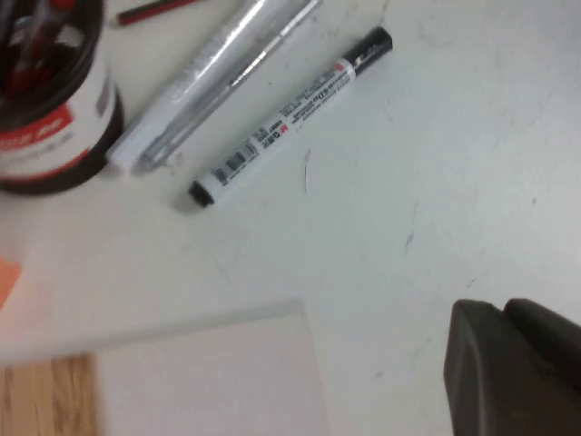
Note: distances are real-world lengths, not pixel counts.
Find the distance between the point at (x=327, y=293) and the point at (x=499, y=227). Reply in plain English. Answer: Measured point to point, the point at (x=327, y=293) and the point at (x=499, y=227) are 10.0 centimeters apart.
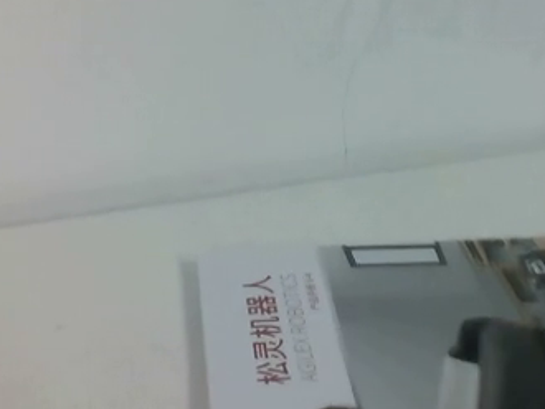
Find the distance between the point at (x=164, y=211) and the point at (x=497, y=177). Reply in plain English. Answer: Measured point to point, the point at (x=164, y=211) and the point at (x=497, y=177) are 17.2 centimeters apart.
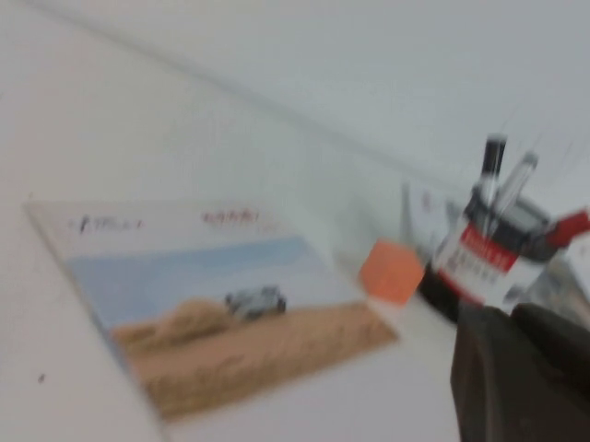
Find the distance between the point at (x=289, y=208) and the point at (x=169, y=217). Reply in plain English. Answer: Measured point to point, the point at (x=289, y=208) and the point at (x=169, y=217) are 14.9 centimeters apart.
